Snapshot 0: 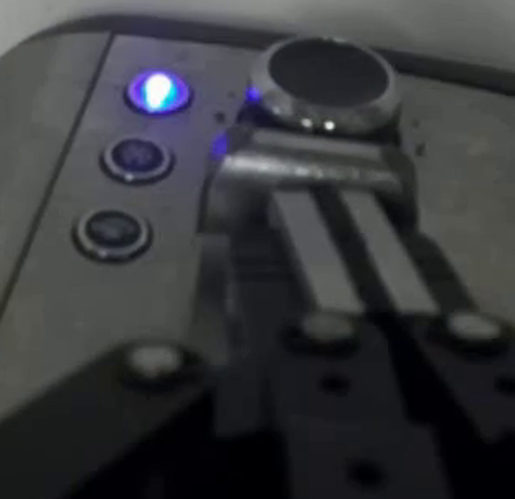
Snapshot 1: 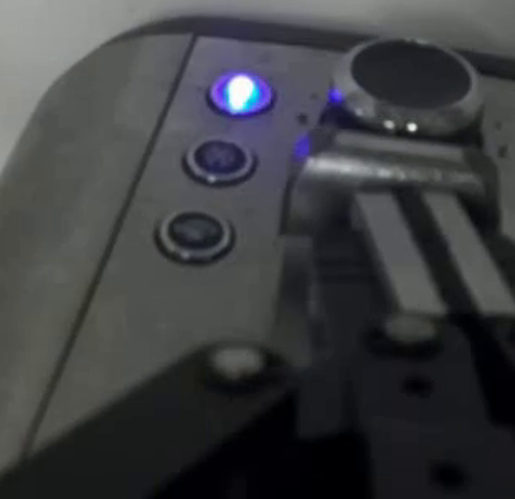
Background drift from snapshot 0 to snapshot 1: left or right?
right
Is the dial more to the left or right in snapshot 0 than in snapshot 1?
left
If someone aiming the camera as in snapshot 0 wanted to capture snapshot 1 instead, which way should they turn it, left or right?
left
